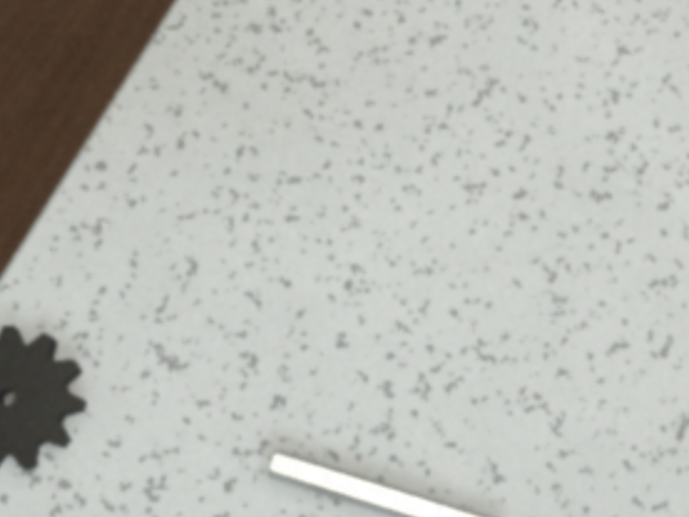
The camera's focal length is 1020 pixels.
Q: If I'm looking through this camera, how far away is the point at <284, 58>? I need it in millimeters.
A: Depth: 377 millimeters.
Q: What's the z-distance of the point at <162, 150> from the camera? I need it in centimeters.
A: 36.5 centimeters.
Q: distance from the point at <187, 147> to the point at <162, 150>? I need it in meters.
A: Just about 0.009 meters.
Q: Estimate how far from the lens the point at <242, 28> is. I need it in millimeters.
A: The depth is 380 millimeters.
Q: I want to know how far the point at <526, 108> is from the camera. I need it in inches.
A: It's roughly 14.7 inches from the lens.
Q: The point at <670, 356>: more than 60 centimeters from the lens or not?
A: no
